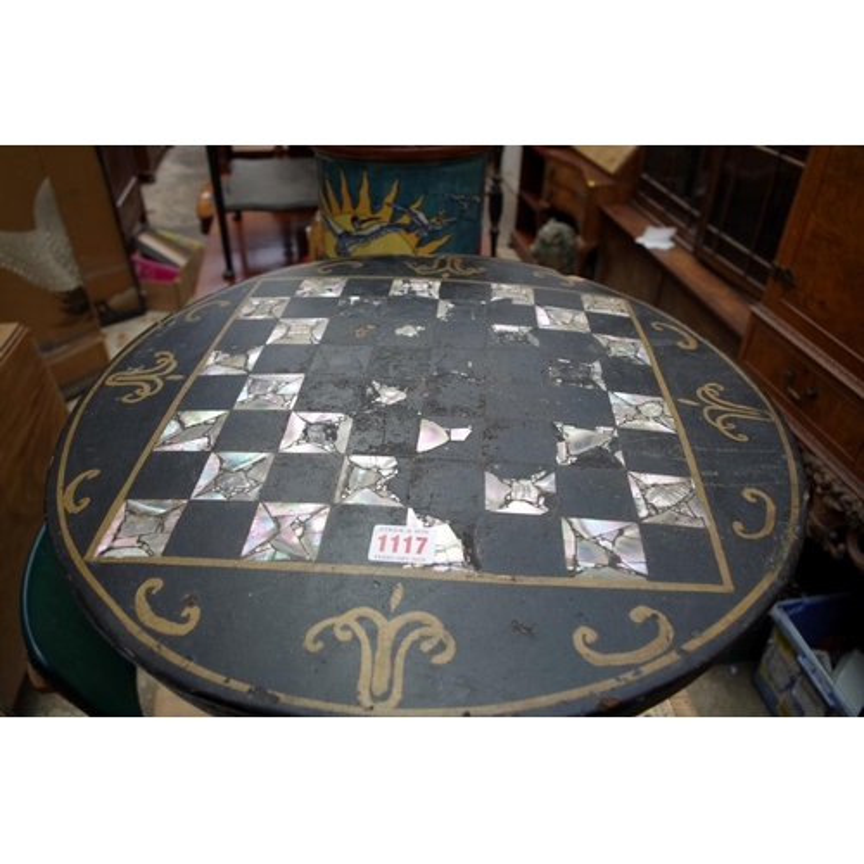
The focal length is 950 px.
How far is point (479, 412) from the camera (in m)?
0.661
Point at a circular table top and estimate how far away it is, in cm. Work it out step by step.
Pixel: (422, 495)
Opposite edges: (49, 495), (800, 500)
Apparent size = √((800 − 49)² + (500 − 495)²) = 751 px
True size ≈ 47.0 cm
Depth = focal length × true size ÷ apparent size = 950 × 47.0 ÷ 751 = 59.5 cm
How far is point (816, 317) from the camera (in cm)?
79.9
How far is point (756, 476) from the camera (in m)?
0.616
